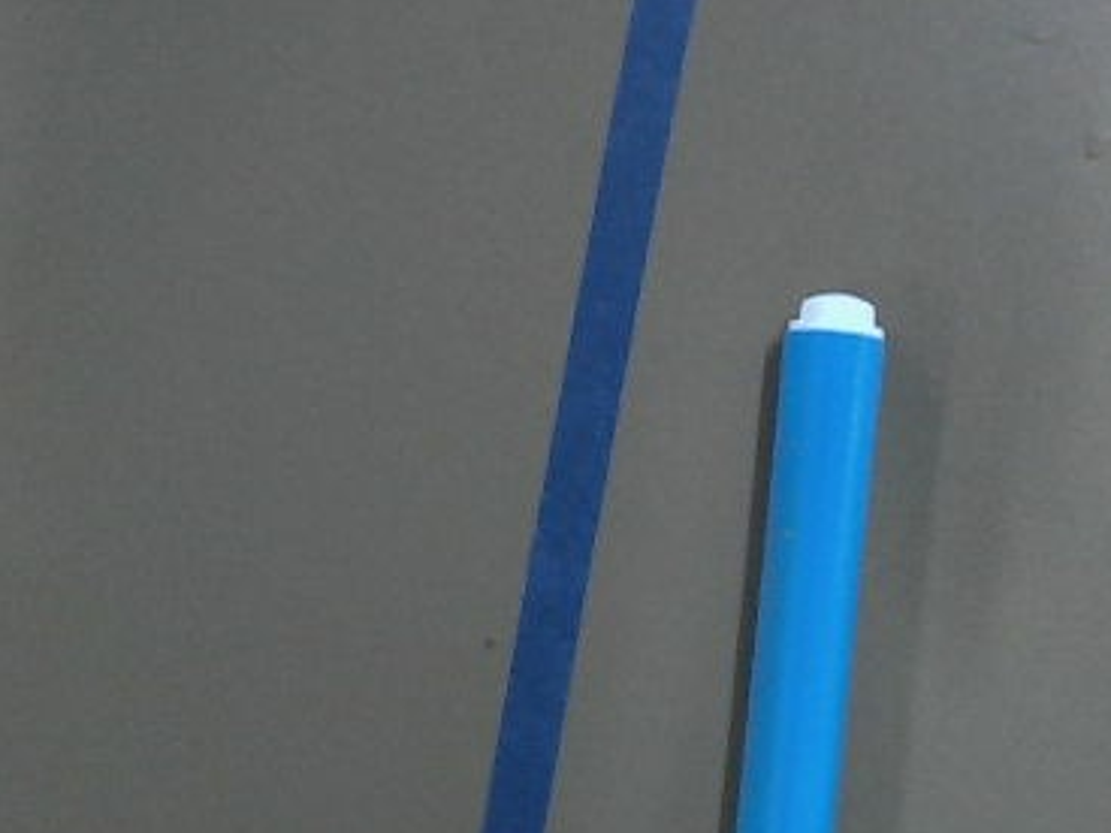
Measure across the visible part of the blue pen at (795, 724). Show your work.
Actual size ≈ 1.5 cm
Edges: (748, 720), (844, 730)
Size in pixels = √((844 − 748)² + (730 − 720)²) = 97 px
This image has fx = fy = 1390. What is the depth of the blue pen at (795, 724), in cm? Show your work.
Distance = focal length × actual size / size in pixels = 1390 × 1.5 / 97 = 21.5 cm
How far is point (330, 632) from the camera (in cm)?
22.6
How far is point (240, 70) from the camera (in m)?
0.229
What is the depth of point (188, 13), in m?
0.229
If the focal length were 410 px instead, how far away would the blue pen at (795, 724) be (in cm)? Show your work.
Distance = focal length × actual size / size in pixels = 410 × 1.5 / 97 = 6.3 cm
